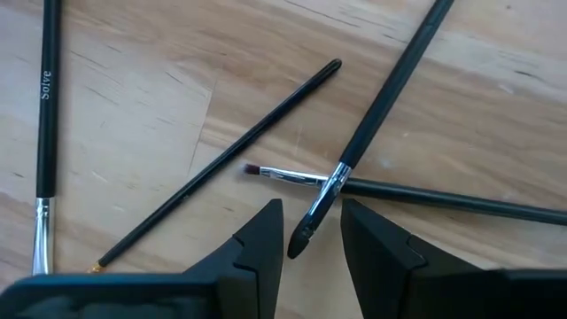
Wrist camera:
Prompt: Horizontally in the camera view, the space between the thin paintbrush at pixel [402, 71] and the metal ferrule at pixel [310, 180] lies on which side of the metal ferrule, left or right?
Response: Right

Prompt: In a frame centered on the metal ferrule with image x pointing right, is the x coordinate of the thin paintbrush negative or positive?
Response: Positive

